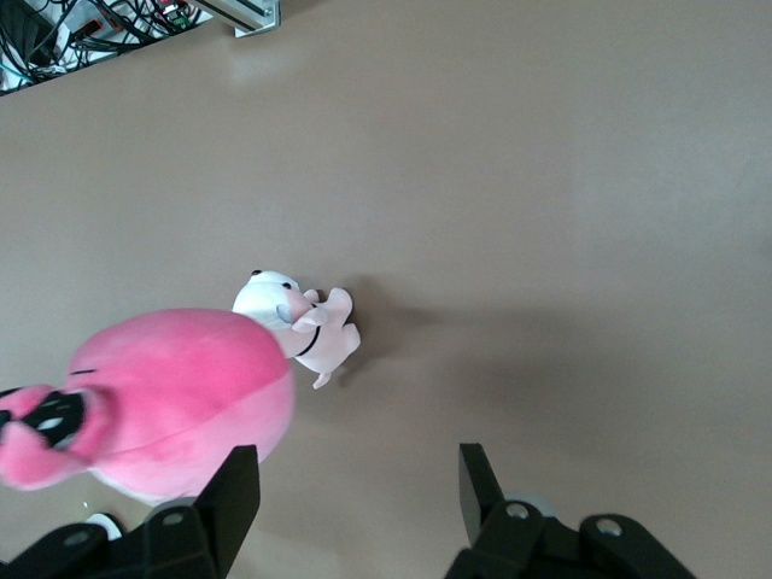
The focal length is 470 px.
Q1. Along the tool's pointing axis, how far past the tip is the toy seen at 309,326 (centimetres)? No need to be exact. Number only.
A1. 40

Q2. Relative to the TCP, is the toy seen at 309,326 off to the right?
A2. No

